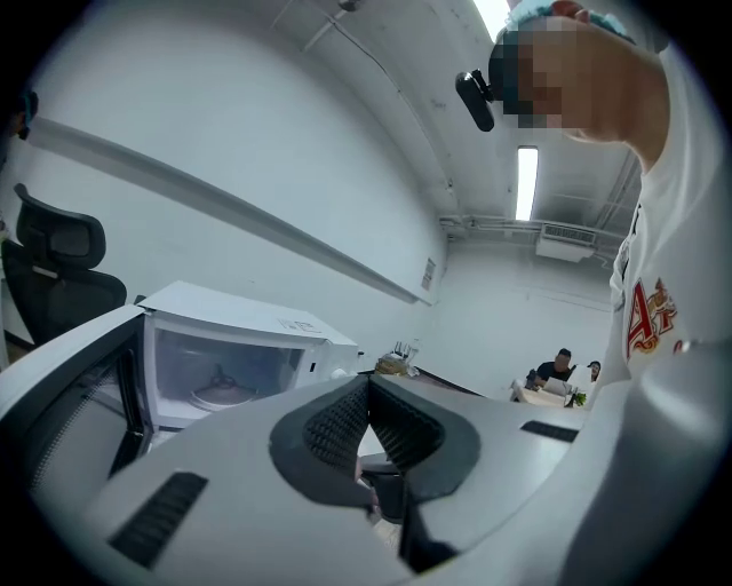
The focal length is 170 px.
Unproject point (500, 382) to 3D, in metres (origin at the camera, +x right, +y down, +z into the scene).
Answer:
(2.390, 1.610, 2.410)

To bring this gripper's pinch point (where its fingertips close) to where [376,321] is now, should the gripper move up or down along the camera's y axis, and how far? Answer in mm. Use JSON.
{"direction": "down", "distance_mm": 345}

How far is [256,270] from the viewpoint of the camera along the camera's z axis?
1.189m

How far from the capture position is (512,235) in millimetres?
2685

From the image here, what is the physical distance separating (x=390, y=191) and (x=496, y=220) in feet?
6.739

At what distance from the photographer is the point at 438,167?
185.7cm

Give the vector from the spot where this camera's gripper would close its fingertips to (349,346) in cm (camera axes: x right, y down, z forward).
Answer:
(-4.7, 7.1, 27.8)

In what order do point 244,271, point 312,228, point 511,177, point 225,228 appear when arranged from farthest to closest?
point 511,177 > point 312,228 > point 244,271 > point 225,228

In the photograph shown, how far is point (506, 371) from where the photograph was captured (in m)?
2.406

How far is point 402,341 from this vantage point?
303.0 centimetres

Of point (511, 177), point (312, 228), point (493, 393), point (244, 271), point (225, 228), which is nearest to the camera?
point (225, 228)

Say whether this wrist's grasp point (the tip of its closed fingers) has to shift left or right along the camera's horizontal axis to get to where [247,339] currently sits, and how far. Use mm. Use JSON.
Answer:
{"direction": "left", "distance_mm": 216}

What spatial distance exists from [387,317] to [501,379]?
2.397 meters

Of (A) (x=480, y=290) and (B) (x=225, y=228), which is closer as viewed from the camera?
(B) (x=225, y=228)

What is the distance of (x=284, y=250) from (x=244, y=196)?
1.711 ft

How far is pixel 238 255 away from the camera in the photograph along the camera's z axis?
1.070 m

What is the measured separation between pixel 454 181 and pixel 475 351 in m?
2.940

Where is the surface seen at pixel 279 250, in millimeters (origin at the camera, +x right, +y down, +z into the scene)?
(-700, -345, 1294)

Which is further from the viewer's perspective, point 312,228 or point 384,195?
point 384,195

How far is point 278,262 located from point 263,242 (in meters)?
0.202

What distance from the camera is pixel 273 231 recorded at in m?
1.226

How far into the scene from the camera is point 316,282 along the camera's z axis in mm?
1609

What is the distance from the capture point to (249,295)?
3.871 feet

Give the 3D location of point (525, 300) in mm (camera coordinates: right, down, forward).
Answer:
(2879, 142, 2465)

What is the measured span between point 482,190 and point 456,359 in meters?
2.994

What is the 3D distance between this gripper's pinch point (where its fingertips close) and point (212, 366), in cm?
54.0
